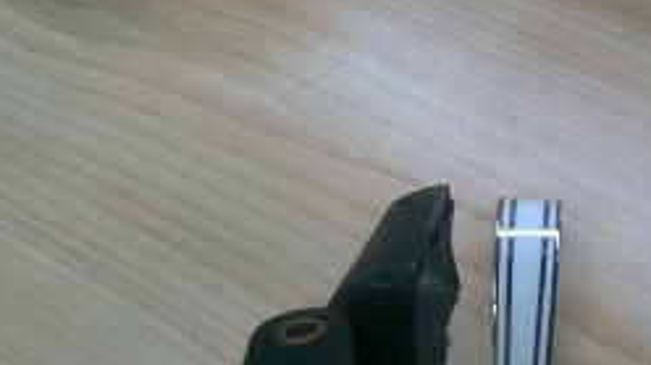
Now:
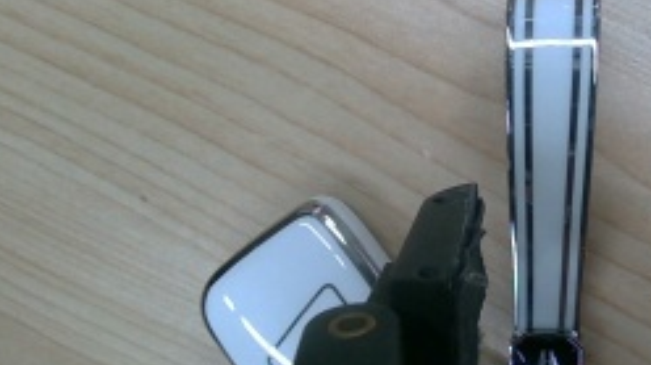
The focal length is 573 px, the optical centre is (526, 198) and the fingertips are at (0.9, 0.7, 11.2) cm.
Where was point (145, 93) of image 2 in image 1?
[213, 255]
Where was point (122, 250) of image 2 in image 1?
out of view
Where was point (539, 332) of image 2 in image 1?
out of view
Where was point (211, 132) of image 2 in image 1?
[260, 288]
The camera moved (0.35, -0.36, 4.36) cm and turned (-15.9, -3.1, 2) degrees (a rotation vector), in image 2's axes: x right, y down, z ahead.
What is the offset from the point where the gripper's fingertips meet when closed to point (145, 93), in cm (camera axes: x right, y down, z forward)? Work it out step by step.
Same point in image 1: (213, 255)
Lens distortion: small
With the camera's turn undone = (213, 255) rotated by (15.9, 3.1, -2) degrees = (249, 106)
Shift in x = 249 - 145 = 104 px
Pixels from centre = 249 - 526 = -277 px
Depth = (focal length * move right - pixels from centre * move ahead) / shift = (573 * 0.35 - (-277) * 4.36) / 104 = (200.55 - (-1207.72)) / 104 = 1408.27 / 104 = 13.5 cm
Right of the camera = (x - centre x) * depth / focal length = (145 - 526) * 13.5 / 573 = -9.0 cm
Down from the camera = (y - centre y) * depth / focal length = (93 - 198) * 13.5 / 573 = -2.5 cm
Offset = (right, down, depth) - fingertips = (-9.0, -2.5, 13.5) - (0.9, 0.7, 11.2) = (-9.9, -3.2, 2.3) cm
Between the fingers? no
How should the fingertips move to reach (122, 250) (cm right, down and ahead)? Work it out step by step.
Same point in image 1: out of view, so can't triangulate
Estimated depth ~ 13.9 cm
Right of the camera = (x - centre x) * depth / focal length = (122 - 526) * 13.9 / 573 = -9.8 cm
Down from the camera = (y - centre y) * depth / focal length = (250 - 198) * 13.9 / 573 = 1.3 cm
Offset = (right, down, depth) - fingertips = (-9.8, 1.3, 13.9) - (0.9, 0.7, 11.2) = (-10.7, 0.6, 2.7) cm
Between the fingers? no
